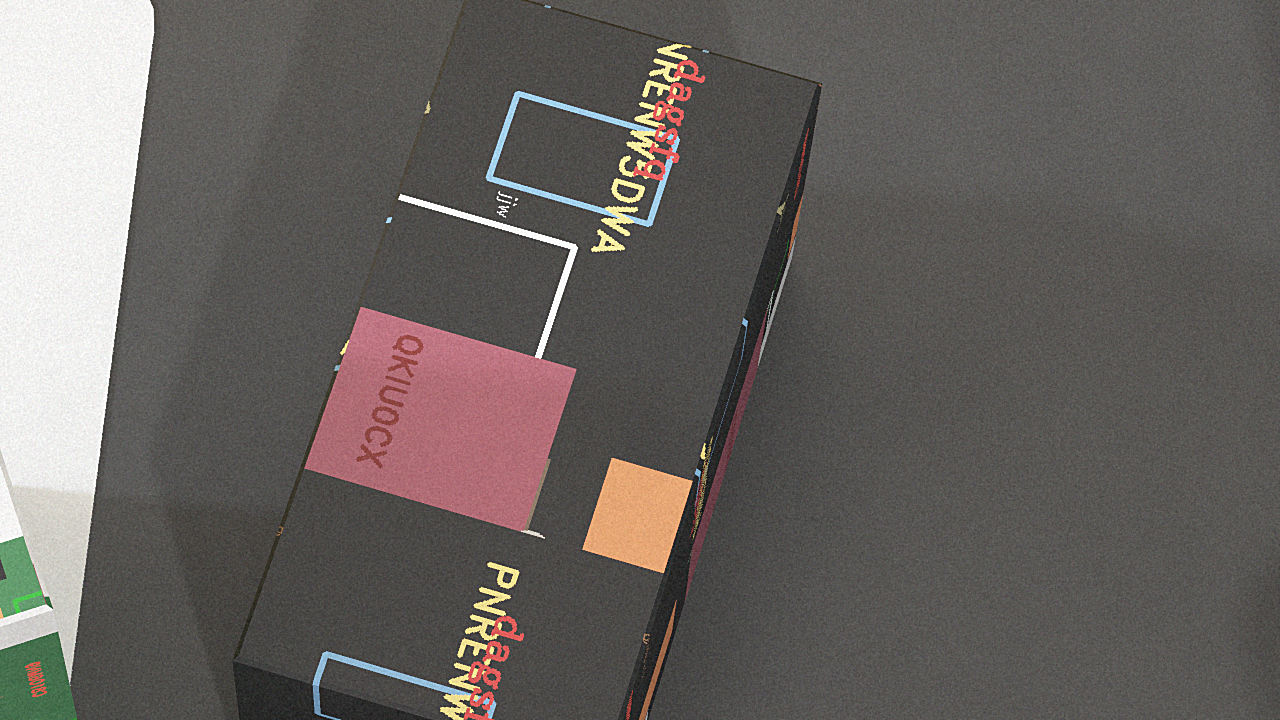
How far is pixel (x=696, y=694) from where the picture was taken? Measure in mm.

824 millimeters

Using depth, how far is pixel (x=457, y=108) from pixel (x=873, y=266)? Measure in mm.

107 millimeters

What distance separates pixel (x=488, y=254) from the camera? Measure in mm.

774 millimeters

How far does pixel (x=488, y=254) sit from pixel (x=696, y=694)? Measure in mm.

98 millimeters

